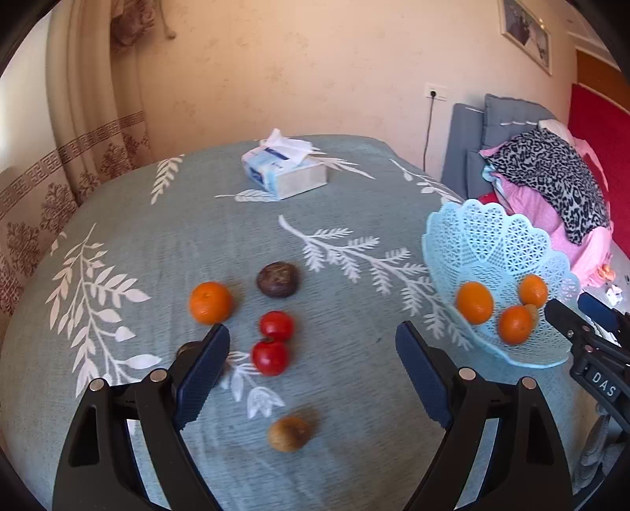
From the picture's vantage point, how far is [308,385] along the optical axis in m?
0.168

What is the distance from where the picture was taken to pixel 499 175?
1031 mm

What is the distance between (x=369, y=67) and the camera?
0.907 meters

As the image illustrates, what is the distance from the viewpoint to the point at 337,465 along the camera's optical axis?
0.119 metres

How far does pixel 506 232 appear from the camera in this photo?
0.799 ft

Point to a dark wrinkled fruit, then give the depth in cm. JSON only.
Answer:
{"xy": [278, 279], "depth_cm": 22.1}

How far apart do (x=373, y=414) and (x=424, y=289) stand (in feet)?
0.466

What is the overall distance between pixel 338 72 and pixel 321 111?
224 millimetres

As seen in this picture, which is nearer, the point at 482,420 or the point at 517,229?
the point at 482,420

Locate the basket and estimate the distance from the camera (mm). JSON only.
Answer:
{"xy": [496, 244], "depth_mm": 251}

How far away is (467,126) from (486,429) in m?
1.638

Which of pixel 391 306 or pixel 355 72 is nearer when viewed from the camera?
pixel 391 306

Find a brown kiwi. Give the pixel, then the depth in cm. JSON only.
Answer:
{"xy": [288, 433], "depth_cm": 12.4}

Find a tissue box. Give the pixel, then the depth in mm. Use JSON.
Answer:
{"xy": [284, 173], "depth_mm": 332}

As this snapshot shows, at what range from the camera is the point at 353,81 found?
0.944m

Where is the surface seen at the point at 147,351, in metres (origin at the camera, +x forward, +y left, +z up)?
(0.177, 0.155, -0.086)

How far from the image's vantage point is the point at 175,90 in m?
0.748

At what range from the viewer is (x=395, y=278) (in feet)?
0.812

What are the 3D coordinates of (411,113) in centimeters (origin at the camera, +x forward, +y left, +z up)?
(112.1, -56.6, 83.5)

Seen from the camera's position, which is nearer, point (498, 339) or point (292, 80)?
point (498, 339)

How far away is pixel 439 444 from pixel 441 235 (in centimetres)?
21.3
